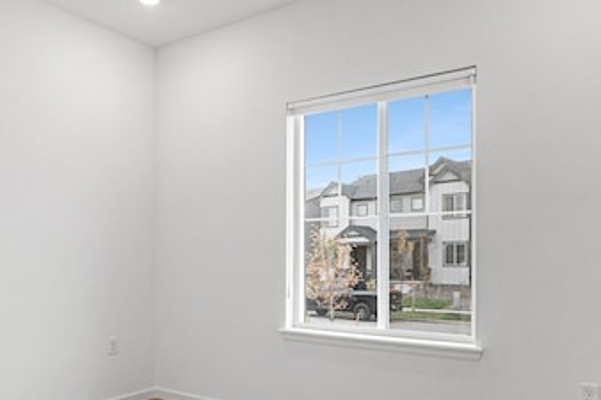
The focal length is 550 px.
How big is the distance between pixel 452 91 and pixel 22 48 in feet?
8.79

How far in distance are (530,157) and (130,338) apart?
3.00m

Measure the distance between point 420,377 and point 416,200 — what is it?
1021 millimetres

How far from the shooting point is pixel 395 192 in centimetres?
338

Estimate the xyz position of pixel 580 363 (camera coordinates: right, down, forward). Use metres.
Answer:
(1.32, 0.79, 2.64)

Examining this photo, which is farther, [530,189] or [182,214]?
[182,214]

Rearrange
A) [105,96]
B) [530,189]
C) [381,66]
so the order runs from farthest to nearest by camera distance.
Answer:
[105,96], [381,66], [530,189]

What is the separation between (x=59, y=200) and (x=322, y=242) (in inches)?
71.1

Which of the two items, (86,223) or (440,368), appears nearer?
(440,368)

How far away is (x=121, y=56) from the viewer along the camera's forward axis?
166 inches

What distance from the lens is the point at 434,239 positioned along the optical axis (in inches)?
126

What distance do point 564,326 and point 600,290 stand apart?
0.23 meters

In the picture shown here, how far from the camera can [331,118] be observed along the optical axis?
373 cm

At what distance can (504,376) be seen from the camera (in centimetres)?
281

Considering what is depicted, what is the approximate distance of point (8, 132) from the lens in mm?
3380

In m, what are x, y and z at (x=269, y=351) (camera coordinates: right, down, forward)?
(-0.22, 1.03, 3.64)

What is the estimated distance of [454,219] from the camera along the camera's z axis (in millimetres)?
3151

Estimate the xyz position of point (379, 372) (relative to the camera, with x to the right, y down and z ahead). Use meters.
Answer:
(0.46, 1.02, 3.18)

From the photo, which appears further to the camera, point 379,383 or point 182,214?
point 182,214

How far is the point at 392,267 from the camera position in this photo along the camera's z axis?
335cm

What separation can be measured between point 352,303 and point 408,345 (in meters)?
0.53

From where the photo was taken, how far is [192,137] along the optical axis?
165 inches

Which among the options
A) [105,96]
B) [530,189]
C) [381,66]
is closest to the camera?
[530,189]
